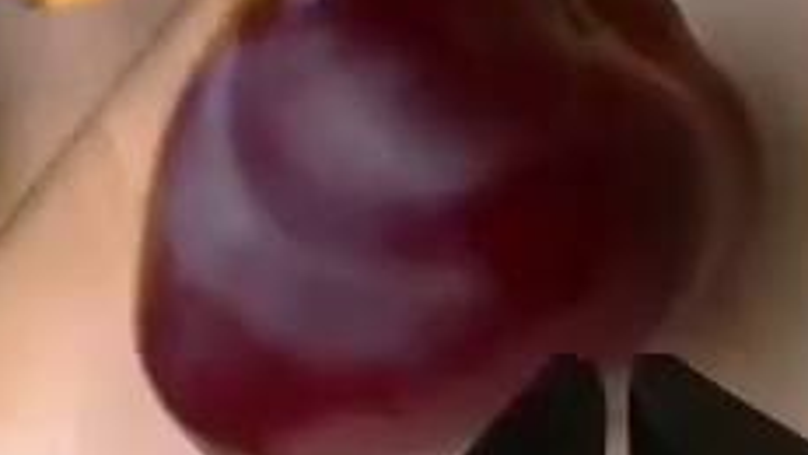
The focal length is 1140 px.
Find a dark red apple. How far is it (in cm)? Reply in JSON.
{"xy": [463, 162], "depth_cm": 11.5}
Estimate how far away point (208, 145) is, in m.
0.13
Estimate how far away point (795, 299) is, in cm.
15.3
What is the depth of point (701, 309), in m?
0.16
